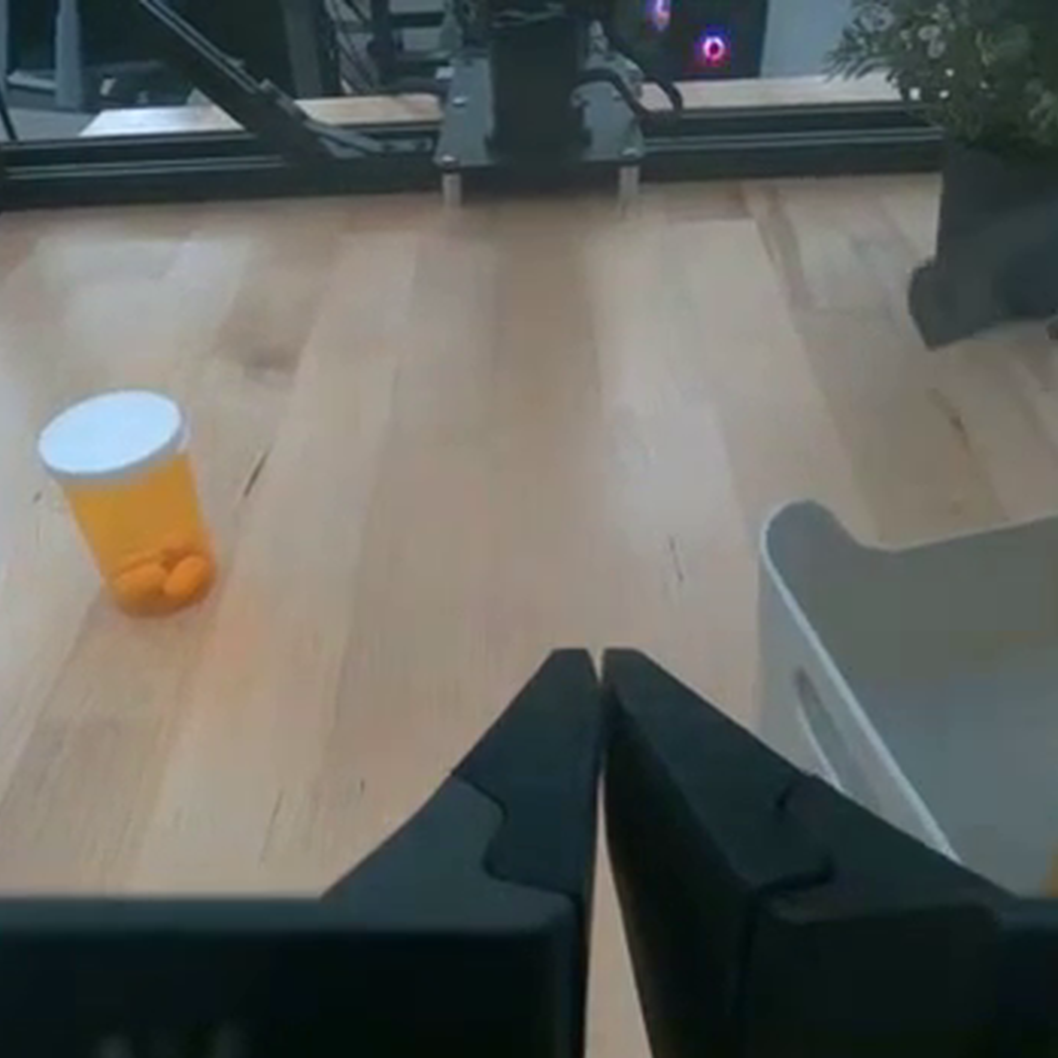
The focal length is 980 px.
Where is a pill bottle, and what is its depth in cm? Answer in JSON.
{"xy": [119, 438], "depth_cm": 31.5}
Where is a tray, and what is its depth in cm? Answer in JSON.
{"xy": [968, 653], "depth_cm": 30.3}
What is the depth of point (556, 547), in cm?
35.6
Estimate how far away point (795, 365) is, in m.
0.441
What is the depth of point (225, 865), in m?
0.266
